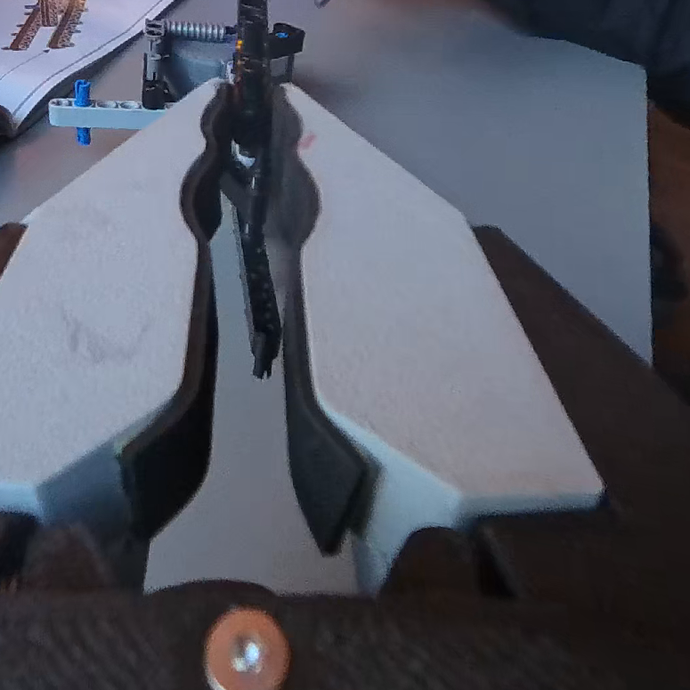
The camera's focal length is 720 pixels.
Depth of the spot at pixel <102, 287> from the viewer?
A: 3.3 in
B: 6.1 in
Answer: A
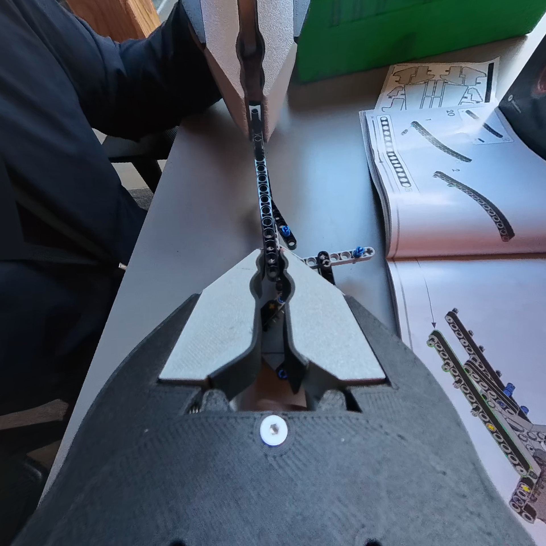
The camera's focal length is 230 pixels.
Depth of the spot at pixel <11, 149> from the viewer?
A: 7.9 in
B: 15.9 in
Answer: A
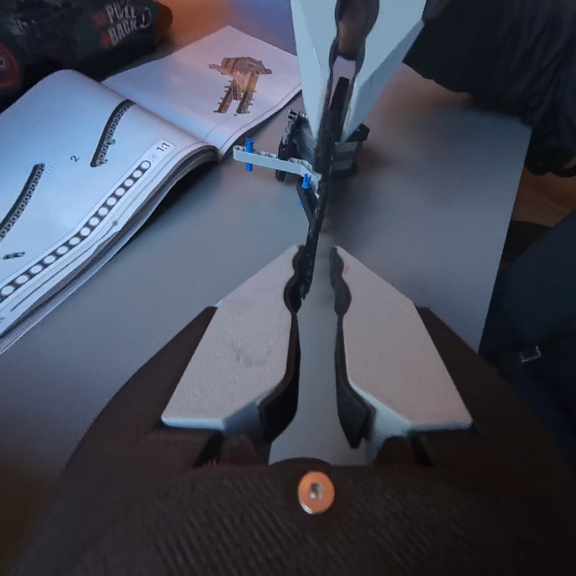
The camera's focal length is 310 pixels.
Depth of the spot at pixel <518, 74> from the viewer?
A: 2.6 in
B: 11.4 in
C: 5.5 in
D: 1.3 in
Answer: B
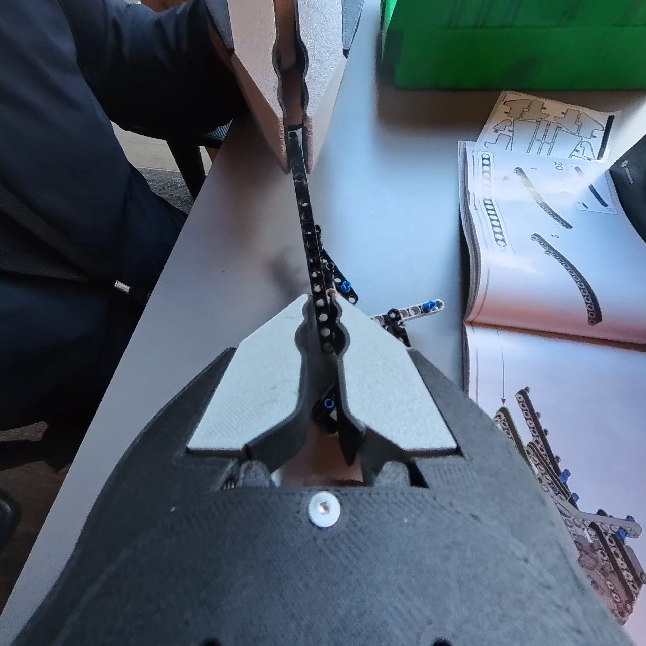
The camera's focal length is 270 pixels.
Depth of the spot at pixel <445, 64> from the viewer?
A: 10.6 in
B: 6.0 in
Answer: A
